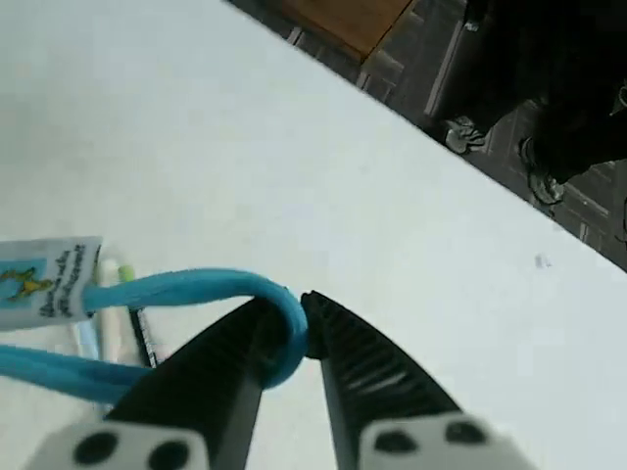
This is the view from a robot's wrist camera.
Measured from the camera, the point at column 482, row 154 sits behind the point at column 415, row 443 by 1360 millimeters.
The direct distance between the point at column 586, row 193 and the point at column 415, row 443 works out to 1779 millimeters.
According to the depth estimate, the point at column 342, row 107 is 412 millimeters from the camera.
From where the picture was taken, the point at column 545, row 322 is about 434 millimeters away.
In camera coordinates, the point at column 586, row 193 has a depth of 1584 millimeters.
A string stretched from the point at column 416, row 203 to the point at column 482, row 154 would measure 1133 millimeters.
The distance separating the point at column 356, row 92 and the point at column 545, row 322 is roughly 290 millimeters.
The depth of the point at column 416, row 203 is 414 millimeters.
